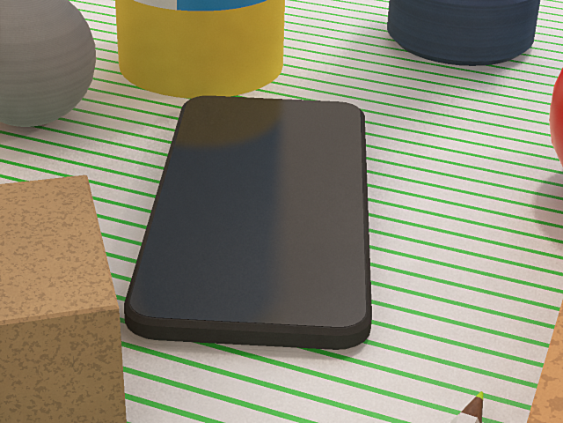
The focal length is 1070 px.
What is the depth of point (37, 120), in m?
0.42
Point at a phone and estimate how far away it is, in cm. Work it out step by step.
Location: (259, 228)
Opposite edges: (150, 215), (368, 227)
Size in the image = √((368 - 150)² + (227 - 215)²) = 218 px
Actual size ≈ 7.5 cm
Depth = focal length × actual size / size in the image = 1070 × 7.5 / 218 = 36.8 cm
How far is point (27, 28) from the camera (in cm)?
40.0
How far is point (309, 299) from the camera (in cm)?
32.6
